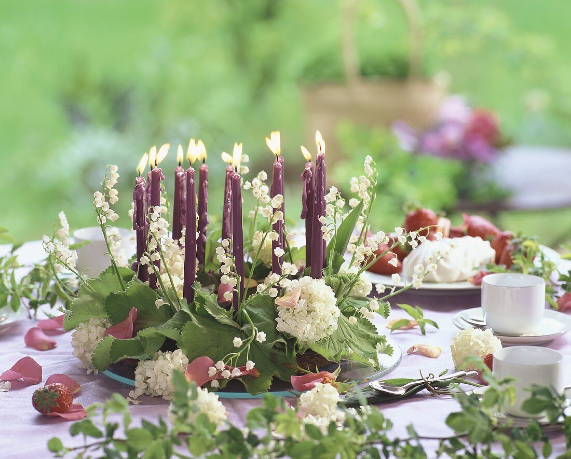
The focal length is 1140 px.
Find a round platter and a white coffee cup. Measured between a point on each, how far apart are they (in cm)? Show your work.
Round platter: pixel (285, 386), depth ≈ 124.0 cm
White coffee cup: pixel (529, 372), depth ≈ 114.2 cm
Gap in the image plane ≈ 24.6 cm
Depth gap = 124.0 − 114.2 = 9.8 cm
Straight-line distance = √(gap in the image plane² + depth gap²) = √(24.6² + 9.8²) = 26.5 cm
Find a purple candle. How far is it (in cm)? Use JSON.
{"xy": [318, 210], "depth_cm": 125.5}
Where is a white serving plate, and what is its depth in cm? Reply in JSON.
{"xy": [454, 286], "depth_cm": 157.1}
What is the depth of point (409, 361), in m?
1.337
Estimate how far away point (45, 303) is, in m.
1.574
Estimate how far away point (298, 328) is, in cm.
118.9
